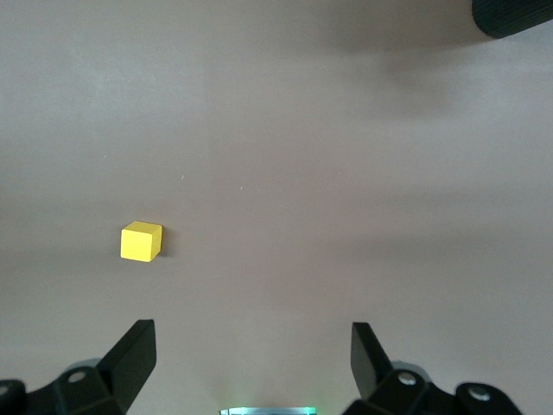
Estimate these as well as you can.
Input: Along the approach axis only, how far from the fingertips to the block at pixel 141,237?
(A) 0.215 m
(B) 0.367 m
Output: (B)
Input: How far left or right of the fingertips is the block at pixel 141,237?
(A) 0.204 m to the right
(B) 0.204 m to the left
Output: (B)
